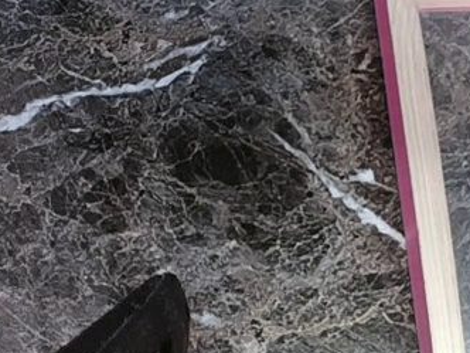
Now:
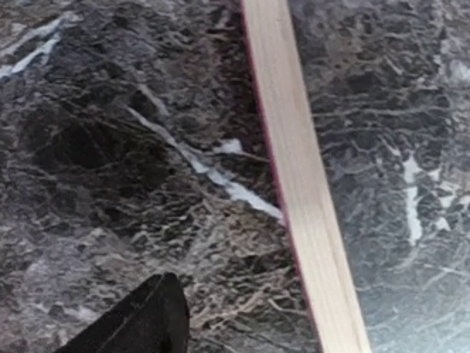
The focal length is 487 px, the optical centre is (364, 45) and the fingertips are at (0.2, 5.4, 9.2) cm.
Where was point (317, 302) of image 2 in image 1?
[427, 315]
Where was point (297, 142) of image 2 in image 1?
[429, 177]
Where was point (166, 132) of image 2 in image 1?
[307, 158]
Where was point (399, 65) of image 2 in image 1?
out of view
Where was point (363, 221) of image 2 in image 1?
[469, 249]
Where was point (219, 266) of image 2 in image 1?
[343, 281]
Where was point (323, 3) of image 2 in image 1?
[451, 56]
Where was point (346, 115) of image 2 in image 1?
[464, 156]
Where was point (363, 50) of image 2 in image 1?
out of view
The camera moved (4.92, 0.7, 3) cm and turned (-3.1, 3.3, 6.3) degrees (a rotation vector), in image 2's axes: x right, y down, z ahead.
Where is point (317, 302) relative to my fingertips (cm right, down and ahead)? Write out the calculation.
Same point in image 1: (427, 315)
Lens distortion: too large to triangulate
Depth ≈ 16.7 cm
Right of the camera ≈ -1.8 cm
Down from the camera ≈ 9.8 cm
From the fingertips = (right, down, depth) - fingertips = (-1.8, 9.8, 16.7) - (0.2, 5.4, 9.2) = (-2.0, 4.4, 7.5) cm
Would the fingertips close on that exact spot? no
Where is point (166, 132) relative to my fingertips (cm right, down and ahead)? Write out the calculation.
Same point in image 1: (307, 158)
Lens distortion: too large to triangulate
Depth ≈ 18.9 cm
Right of the camera ≈ -8.2 cm
Down from the camera ≈ 3.6 cm
From the fingertips = (right, down, depth) - fingertips = (-8.2, 3.6, 18.9) - (0.2, 5.4, 9.2) = (-8.4, -1.8, 9.7) cm
Would the fingertips close on that exact spot? no
